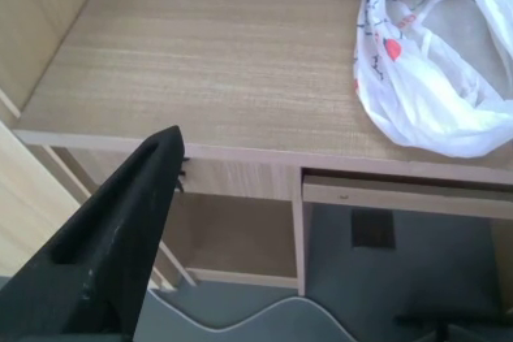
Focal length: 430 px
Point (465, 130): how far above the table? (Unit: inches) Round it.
3
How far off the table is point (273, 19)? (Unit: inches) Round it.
0
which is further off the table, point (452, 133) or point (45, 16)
point (452, 133)
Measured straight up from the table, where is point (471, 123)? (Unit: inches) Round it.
3
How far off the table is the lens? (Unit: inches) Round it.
15
